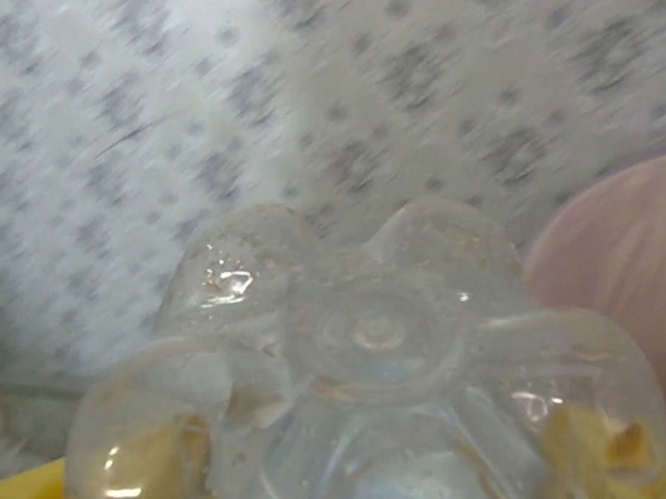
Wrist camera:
the spot at pixel 630,79 camera distance: 31.4 cm.
lens-to-spot at pixel 18,492 distance: 7.0 cm.
the spot at pixel 506,165 distance from lens: 37.8 cm.
camera range to the spot at pixel 567,185: 37.4 cm.
the spot at pixel 633,285 distance to camera: 37.0 cm.
depth to the spot at pixel 631,281: 36.9 cm.
camera range to the spot at pixel 387,24: 33.4 cm.
measured distance the spot at pixel 506,165 to the spot at pixel 18,492: 35.5 cm.
